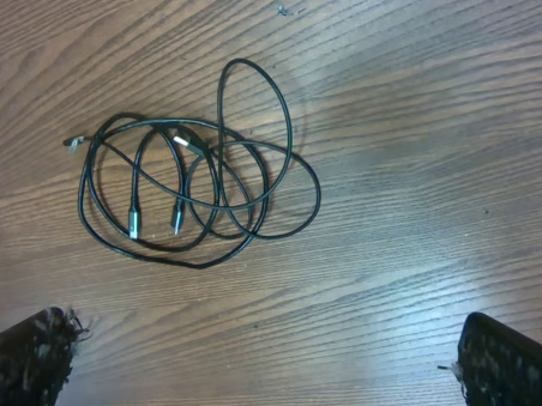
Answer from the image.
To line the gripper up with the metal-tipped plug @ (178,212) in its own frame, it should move 9.2cm left and 10.4cm down.
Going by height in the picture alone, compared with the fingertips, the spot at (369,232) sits higher.
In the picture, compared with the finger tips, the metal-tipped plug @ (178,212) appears higher.
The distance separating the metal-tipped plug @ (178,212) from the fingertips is 29.1cm.
